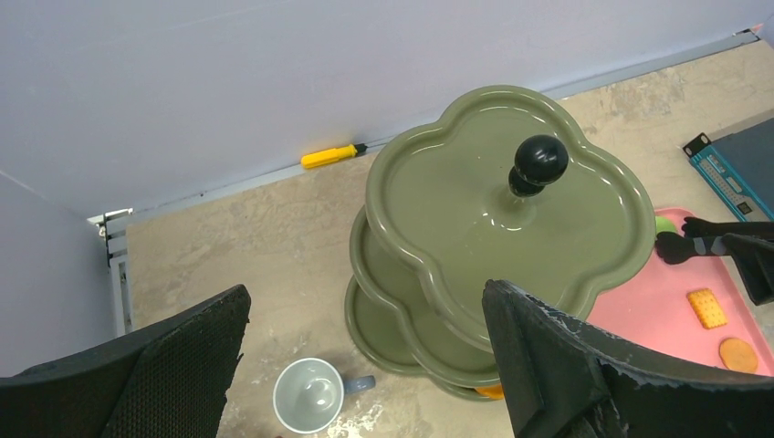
How far past the fingertips, in the pointing direction, is the black knob in centimetres? A rough figure will do. 9 centimetres.
lateral delta fingertips to the black knob
In centimetres, please. A rough figure will do. Right 9 centimetres.
